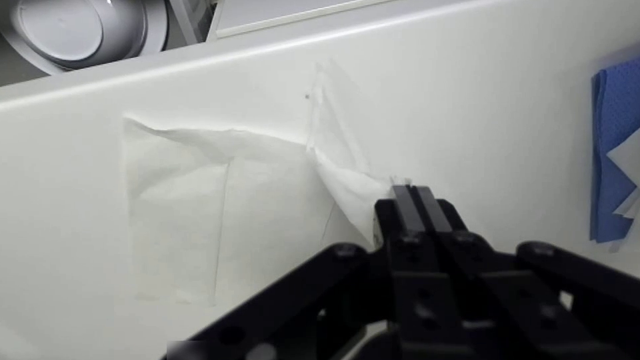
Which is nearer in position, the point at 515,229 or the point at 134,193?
the point at 134,193

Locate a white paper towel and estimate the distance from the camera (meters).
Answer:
(273, 214), 0.363 meters

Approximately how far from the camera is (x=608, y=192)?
1.225ft

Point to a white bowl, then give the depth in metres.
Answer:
(61, 21), 0.400 metres

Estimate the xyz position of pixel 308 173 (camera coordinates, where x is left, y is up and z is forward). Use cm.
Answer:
(0.9, 0.5, 34.0)

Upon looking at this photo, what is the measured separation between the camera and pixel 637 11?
0.931 ft

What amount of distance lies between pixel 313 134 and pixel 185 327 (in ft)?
0.820

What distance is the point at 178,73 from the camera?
282mm

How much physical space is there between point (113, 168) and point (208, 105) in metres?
0.087

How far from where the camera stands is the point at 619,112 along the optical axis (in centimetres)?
32.2

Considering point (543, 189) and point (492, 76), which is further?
point (543, 189)

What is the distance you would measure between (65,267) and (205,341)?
1.146 feet

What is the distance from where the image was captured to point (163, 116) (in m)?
0.301

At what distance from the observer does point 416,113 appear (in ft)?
1.038

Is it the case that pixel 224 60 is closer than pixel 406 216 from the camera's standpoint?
No

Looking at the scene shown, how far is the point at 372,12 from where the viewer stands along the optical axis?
28.5 centimetres

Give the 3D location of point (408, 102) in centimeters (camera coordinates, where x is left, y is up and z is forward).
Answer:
(-6.1, 5.3, 31.1)

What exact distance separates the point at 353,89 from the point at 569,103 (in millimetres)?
156

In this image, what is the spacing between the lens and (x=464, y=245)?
0.125 meters
